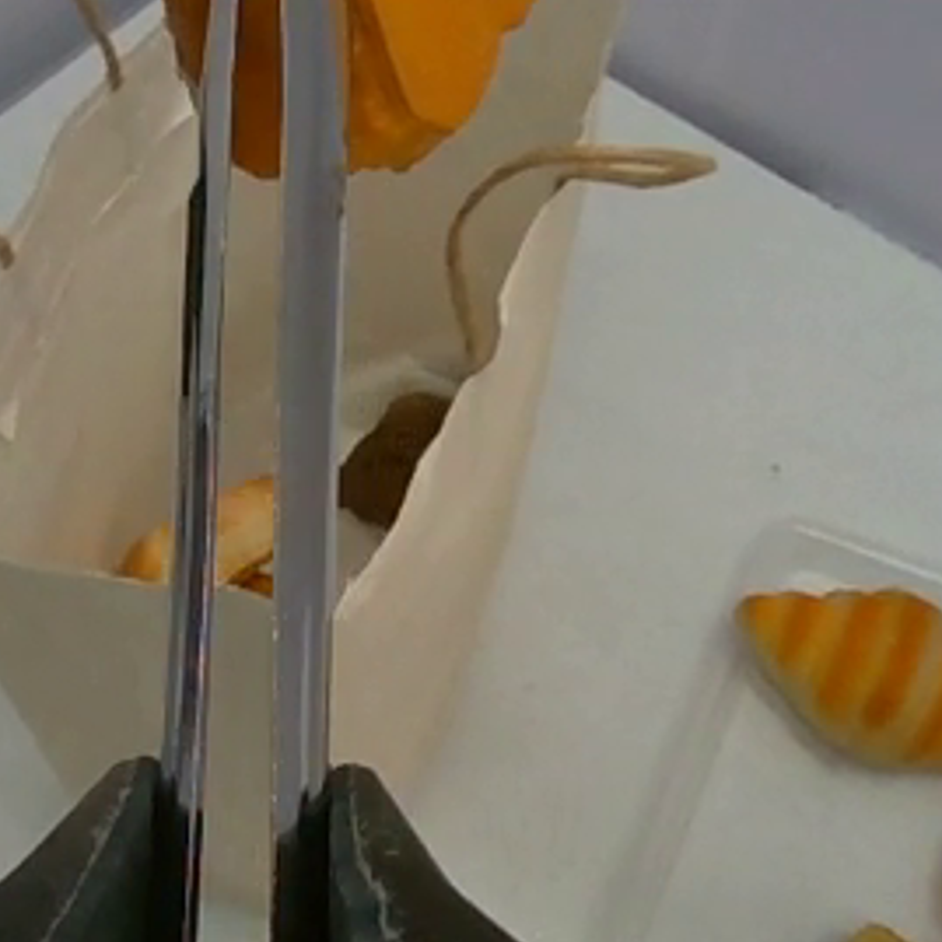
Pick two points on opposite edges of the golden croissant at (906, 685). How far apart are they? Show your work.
True span: about 7.5 cm
Endpoints: (899, 764), (914, 596)
Span in pixels = sqrt((914 - 899)^2 + (764 - 596)^2) = 169 px
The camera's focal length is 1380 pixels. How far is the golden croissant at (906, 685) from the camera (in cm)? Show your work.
Distance from the camera = focal length * true span / span in pixels = 1380 * 7.5 / 169 = 61.2 cm
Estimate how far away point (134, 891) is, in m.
0.112
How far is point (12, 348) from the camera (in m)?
0.417
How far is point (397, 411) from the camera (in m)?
0.669
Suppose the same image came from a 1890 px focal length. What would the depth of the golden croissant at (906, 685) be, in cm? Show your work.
Distance from the camera = focal length * true span / span in pixels = 1890 * 7.5 / 169 = 83.9 cm
